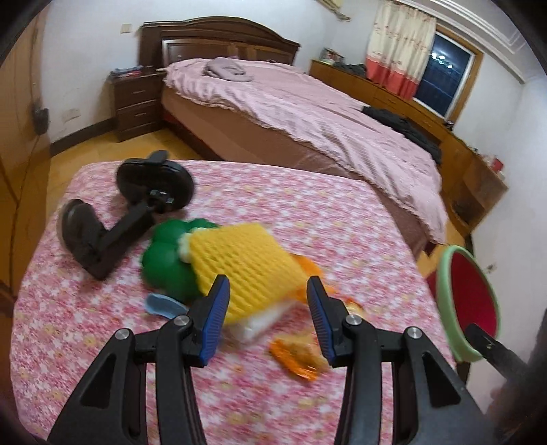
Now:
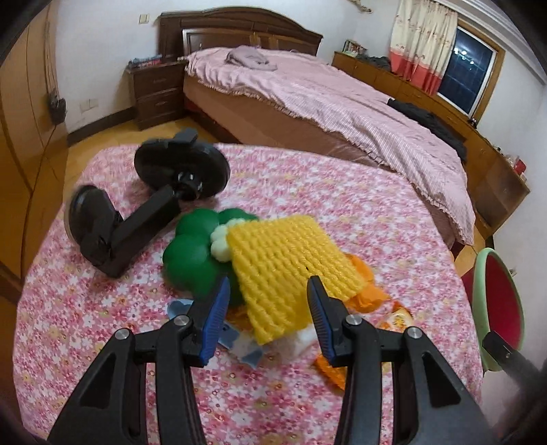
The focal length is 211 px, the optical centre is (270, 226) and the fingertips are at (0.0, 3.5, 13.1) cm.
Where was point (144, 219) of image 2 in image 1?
[125, 229]
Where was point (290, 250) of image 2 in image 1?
[241, 253]
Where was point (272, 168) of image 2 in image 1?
[236, 181]
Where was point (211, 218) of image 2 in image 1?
[179, 227]
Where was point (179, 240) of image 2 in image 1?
[154, 246]
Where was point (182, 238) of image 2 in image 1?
[156, 245]
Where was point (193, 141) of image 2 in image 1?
[164, 162]
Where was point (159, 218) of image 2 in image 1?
[136, 228]
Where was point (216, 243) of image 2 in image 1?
[181, 248]
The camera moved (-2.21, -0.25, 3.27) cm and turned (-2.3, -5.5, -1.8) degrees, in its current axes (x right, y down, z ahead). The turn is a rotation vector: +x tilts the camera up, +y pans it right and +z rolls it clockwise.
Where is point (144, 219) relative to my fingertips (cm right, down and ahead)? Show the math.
In image 1: (125, 229)
Lens distortion: too large to triangulate
Depth by eye ~ 14.7 cm
Right of the camera ~ -10.1 cm
Down from the camera ~ -0.6 cm
Offset = (right, down, depth) - fingertips = (-10.1, -0.6, 14.7) - (0.0, 3.5, 13.1) = (-10.1, -4.1, 1.6) cm
Between the fingers? no
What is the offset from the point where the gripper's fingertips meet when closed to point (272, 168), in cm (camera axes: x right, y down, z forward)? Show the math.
In image 1: (236, 181)
Lens distortion: too large to triangulate
Depth by eye ~ 27.8 cm
Right of the camera ~ 0.3 cm
Down from the camera ~ -7.9 cm
Offset = (right, down, depth) - fingertips = (0.3, -7.9, 27.8) - (0.0, 3.5, 13.1) = (0.3, -11.4, 14.7) cm
Between the fingers? no
